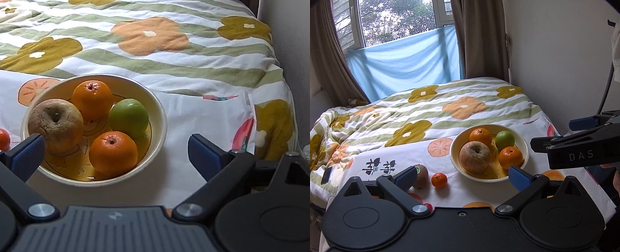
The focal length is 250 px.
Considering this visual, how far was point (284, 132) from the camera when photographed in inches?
23.41

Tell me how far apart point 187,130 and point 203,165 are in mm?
252

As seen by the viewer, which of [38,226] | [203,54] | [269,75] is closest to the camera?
[38,226]

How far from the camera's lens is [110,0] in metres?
1.048

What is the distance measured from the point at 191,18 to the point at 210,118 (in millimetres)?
722

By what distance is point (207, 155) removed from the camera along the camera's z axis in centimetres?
11.9

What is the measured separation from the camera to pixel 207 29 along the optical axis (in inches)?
36.39

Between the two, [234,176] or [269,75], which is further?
[269,75]

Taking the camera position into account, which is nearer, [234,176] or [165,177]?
[234,176]

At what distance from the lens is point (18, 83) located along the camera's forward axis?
0.418 metres

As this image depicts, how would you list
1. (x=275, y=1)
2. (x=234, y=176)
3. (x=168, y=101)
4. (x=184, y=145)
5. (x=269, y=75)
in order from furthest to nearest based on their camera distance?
(x=275, y=1) → (x=269, y=75) → (x=168, y=101) → (x=184, y=145) → (x=234, y=176)

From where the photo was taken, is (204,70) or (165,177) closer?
(165,177)

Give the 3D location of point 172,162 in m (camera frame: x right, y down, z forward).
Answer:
(0.024, 0.049, 0.337)

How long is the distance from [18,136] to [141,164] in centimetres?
19.4

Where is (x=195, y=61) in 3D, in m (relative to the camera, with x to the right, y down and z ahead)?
(0.136, -0.204, 0.789)

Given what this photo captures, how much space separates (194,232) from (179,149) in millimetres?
295

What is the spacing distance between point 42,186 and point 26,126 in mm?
87

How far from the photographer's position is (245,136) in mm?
343

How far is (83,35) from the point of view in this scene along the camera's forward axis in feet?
2.782

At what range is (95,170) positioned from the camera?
313 millimetres

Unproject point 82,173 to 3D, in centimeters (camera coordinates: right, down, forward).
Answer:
(-9.0, 6.2, 31.0)

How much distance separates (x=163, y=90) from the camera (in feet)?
2.247

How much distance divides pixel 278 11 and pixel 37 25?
1141 millimetres
